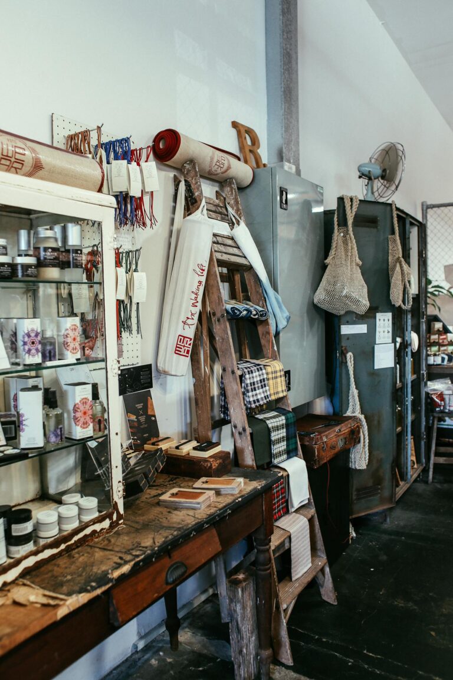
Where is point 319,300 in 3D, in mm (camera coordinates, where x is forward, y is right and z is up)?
(3084, 555, 236)

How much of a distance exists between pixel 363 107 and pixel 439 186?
2624 mm

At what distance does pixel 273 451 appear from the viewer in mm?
2377

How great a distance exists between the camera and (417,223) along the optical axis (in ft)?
14.3

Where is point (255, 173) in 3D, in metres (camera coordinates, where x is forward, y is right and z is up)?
(2.76, 0.15, 0.89)

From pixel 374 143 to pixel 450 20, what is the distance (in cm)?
124

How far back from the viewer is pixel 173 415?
241 cm

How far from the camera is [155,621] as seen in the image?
2311 millimetres

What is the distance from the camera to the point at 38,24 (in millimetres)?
1734

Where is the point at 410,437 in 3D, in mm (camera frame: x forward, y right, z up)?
(4238, 1504, -792)

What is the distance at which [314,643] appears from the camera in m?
2.27

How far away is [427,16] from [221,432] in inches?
166

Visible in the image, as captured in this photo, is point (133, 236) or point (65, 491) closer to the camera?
point (65, 491)

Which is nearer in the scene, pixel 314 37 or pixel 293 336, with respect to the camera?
pixel 293 336

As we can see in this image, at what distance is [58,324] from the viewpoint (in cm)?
148

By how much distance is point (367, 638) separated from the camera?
7.55 ft

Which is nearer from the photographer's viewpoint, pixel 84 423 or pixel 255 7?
pixel 84 423

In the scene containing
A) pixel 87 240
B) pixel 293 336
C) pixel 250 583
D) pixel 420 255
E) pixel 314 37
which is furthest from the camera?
pixel 420 255

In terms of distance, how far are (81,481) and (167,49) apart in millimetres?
1896

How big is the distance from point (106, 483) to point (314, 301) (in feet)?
6.30

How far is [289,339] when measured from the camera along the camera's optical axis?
288cm

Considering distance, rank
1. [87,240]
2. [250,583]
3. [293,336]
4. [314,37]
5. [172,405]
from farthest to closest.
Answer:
[314,37], [293,336], [172,405], [250,583], [87,240]

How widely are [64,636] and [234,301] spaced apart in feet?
5.34
